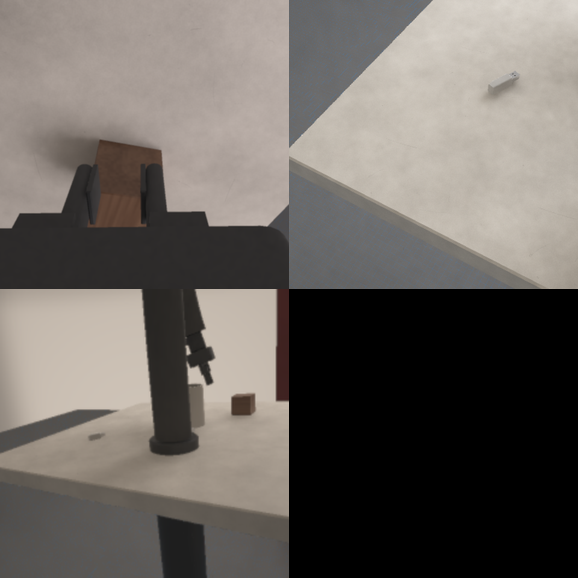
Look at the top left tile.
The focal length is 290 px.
Q1. Forward gap along the approach axis between gripper tips and the block, in centimeters? No need to be exact.
A1. 6

